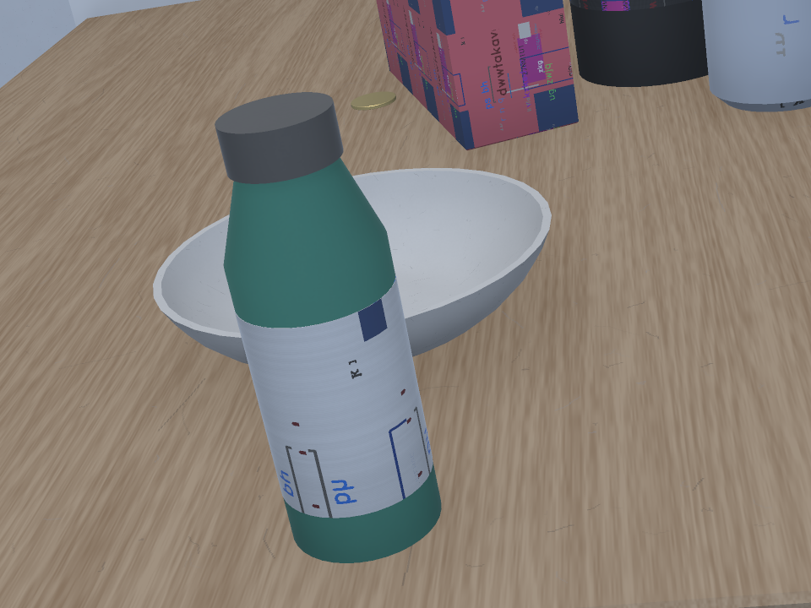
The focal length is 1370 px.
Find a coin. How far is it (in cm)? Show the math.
Position in the image: (373, 100)
Edge pixels: (351, 105), (395, 96)
Size in the image = √((395 − 351)² + (105 − 96)²) = 45 px
Real size ≈ 2.5 cm
Distance = focal length × real size ÷ size in the image = 1370 × 2.5 ÷ 45 = 76.1 cm
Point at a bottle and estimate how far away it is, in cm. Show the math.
Position in the image: (324, 334)
Edge pixels: (273, 96), (370, 560)
Size in the image = √((370 − 273)² + (560 − 96)²) = 474 px
Real size ≈ 12.6 cm
Distance = focal length × real size ÷ size in the image = 1370 × 12.6 ÷ 474 = 36.4 cm
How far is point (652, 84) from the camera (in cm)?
69.9
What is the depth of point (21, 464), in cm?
45.7
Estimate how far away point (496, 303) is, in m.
0.454
